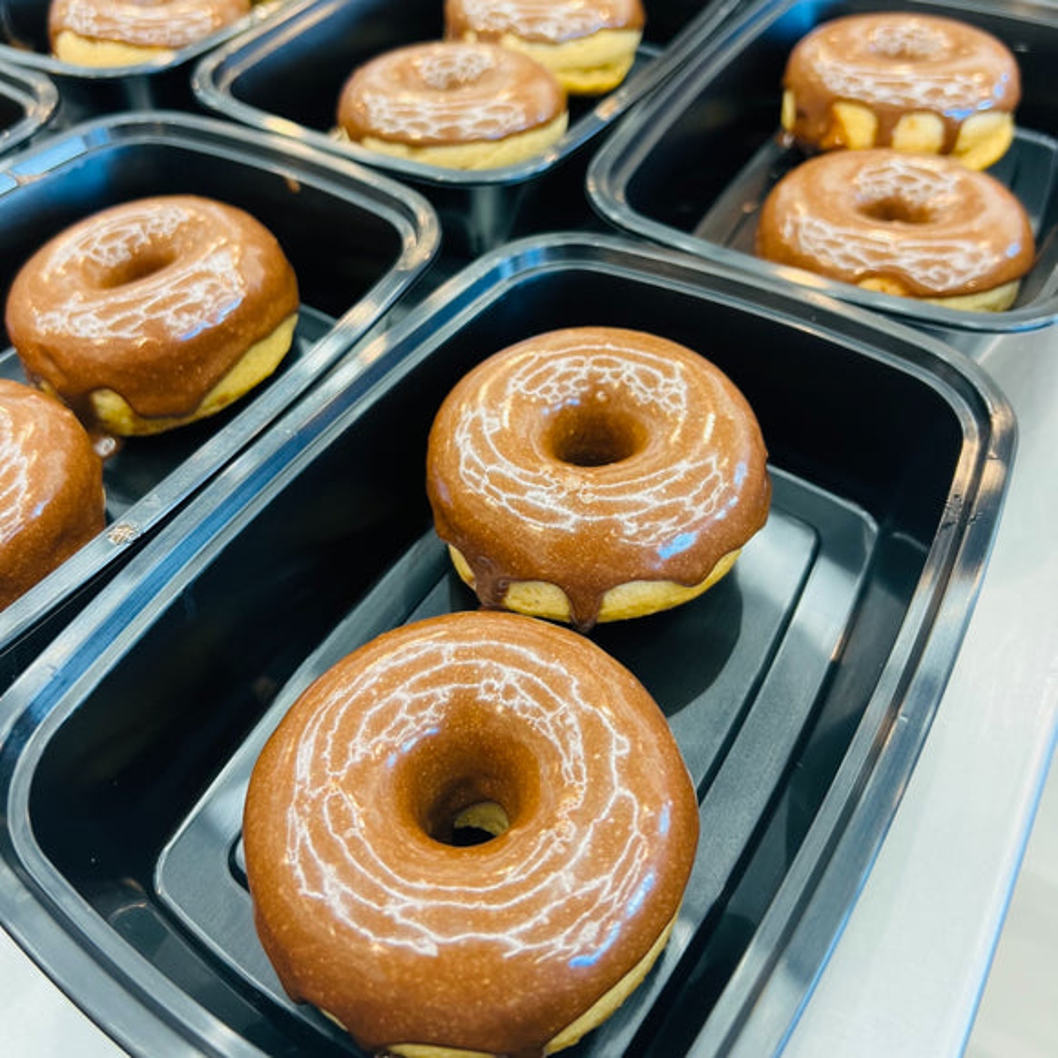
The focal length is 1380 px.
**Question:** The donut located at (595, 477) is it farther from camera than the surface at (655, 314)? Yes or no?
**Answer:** No

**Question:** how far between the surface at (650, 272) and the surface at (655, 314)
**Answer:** Roughly 12 millimeters

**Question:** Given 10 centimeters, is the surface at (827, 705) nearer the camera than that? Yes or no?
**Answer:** No

